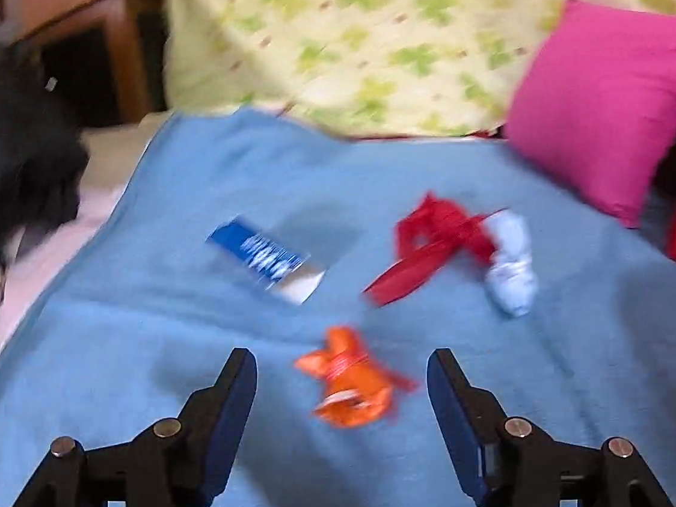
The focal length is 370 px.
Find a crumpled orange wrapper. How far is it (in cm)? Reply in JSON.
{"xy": [349, 380], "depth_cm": 22.1}
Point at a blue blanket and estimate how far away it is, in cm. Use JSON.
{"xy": [160, 329], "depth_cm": 29.0}
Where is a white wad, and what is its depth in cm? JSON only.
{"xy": [512, 272], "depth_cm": 27.0}
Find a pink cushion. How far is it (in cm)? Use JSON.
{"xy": [611, 102], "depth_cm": 36.9}
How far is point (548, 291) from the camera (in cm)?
29.1
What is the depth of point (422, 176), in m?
0.510
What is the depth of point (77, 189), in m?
0.562
